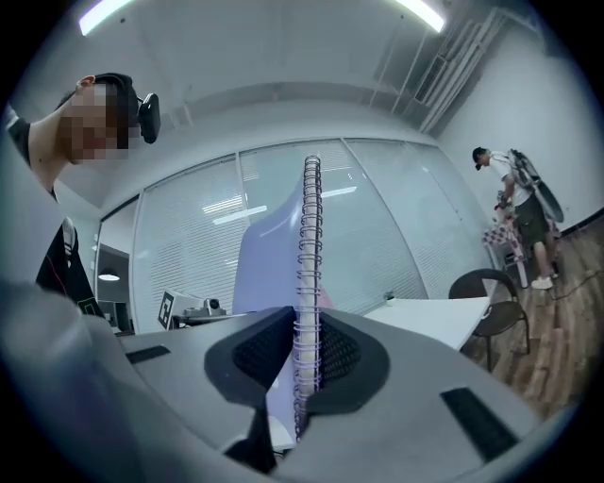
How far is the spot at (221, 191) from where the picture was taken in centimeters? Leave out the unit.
101.8
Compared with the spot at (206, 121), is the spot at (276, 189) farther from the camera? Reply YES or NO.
NO.
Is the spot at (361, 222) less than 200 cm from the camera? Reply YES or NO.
YES.
